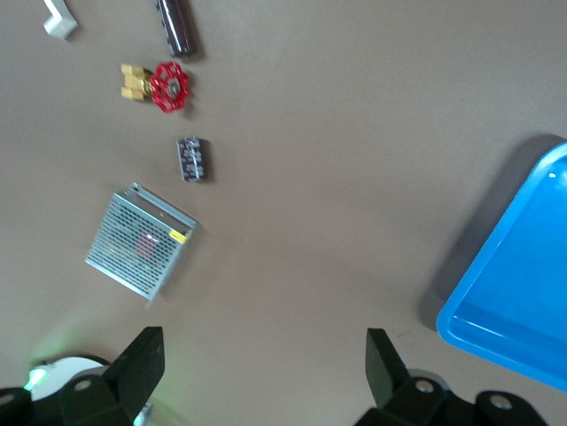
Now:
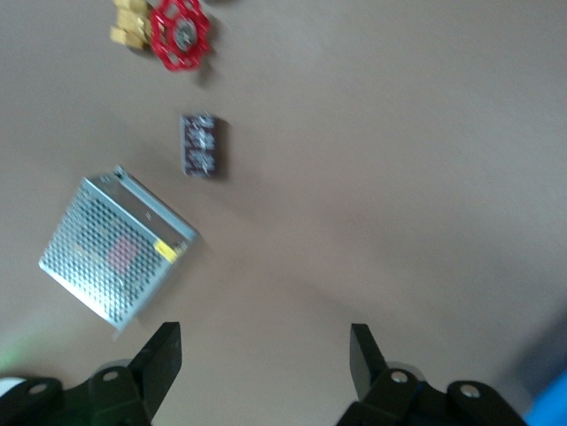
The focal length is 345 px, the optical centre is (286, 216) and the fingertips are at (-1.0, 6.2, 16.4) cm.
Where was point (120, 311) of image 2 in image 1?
[149, 286]
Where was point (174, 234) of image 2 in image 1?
[181, 225]
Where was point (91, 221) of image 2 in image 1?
[122, 223]
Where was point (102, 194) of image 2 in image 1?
[128, 203]
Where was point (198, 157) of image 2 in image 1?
[192, 168]
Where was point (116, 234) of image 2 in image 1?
[141, 230]
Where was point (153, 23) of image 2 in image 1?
[153, 85]
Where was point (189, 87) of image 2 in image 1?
[179, 121]
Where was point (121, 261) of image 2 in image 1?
[146, 248]
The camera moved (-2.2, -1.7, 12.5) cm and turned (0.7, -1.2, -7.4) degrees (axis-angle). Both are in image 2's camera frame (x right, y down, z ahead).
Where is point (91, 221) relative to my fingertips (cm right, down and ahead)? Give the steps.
Same point in image 1: (122, 223)
Lens distortion: small
Corrected for the turn = (122, 223) rotated by (-0.7, 1.2, 7.4) degrees = (131, 207)
Disparity in x = 131 - 91 = 40 px
Pixels from centre = 131 - 286 = -155 px
Depth = (focal length * move right - pixels from centre * move ahead) / disparity = (345 * (-2.2) - (-155) * 12.5) / 40 = (-759 - (-1937.5)) / 40 = 1178.5 / 40 = 29.5 cm
Right of the camera = (x - centre x) * depth / focal length = (91 - 286) * 29.5 / 345 = -16.7 cm
Down from the camera = (y - centre y) * depth / focal length = (221 - 216) * 29.5 / 345 = 0.4 cm
Offset = (right, down, depth) - fingertips = (-16.7, 0.4, 29.5) - (-1.0, 6.2, 16.4) = (-15.7, -5.8, 13.1) cm
Between the fingers? no
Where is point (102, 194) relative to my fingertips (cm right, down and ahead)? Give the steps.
Same point in image 1: (128, 203)
Lens distortion: small
Corrected for the turn = (128, 203) rotated by (-0.7, 1.2, 7.4) degrees = (139, 188)
Disparity in x = 139 - 102 = 37 px
Pixels from centre = 139 - 286 = -147 px
Depth = (focal length * move right - pixels from centre * move ahead) / disparity = (345 * (-2.2) - (-147) * 12.5) / 37 = (-759 - (-1837.5)) / 37 = 1078.5 / 37 = 29.1 cm
Right of the camera = (x - centre x) * depth / focal length = (102 - 286) * 29.1 / 345 = -15.5 cm
Down from the camera = (y - centre y) * depth / focal length = (194 - 216) * 29.1 / 345 = -1.9 cm
Offset = (right, down, depth) - fingertips = (-15.5, -1.9, 29.1) - (-1.0, 6.2, 16.4) = (-14.5, -8.1, 12.7) cm
Between the fingers? no
